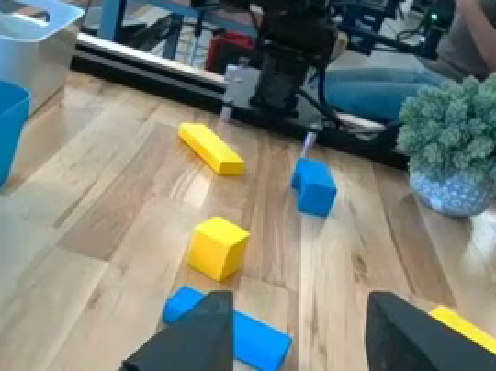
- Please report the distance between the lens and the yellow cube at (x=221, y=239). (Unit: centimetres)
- 40.9 cm
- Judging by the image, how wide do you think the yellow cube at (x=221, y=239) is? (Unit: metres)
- 0.037 m
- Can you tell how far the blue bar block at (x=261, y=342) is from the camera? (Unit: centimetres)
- 34.5 cm
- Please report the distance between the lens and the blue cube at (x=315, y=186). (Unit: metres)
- 0.541 m
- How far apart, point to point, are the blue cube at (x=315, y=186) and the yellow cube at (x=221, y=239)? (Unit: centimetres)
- 15.9 cm
